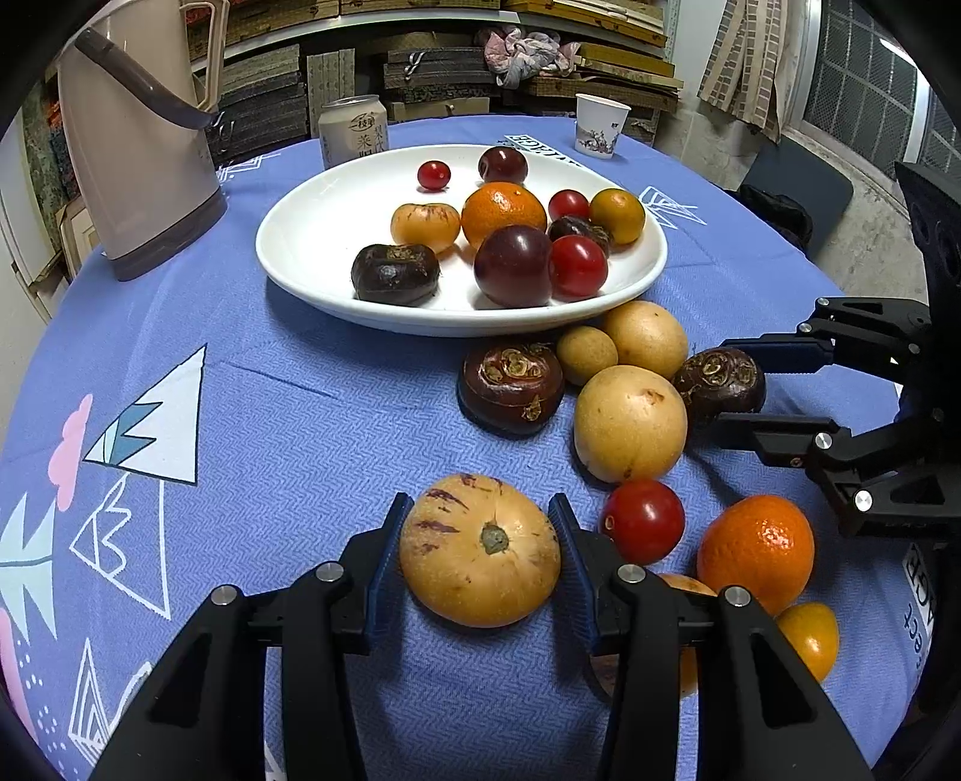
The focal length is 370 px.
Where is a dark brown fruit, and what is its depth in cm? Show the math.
Position in the image: (512, 386)
Endpoints: (457, 389), (563, 389)
Size in pixels = 563 - 457 = 106 px
Real size ~ 4.0 cm
Depth = focal length * real size / size in pixels = 370 * 4.0 / 106 = 14.0 cm
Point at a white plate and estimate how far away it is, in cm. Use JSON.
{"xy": [312, 237], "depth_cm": 20.7}
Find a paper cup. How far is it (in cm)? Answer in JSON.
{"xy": [602, 118], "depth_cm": 33.6}
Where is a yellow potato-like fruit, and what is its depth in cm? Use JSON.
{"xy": [432, 226], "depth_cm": 17.8}
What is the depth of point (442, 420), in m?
0.15
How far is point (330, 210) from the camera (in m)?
0.23
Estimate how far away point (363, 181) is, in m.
0.25
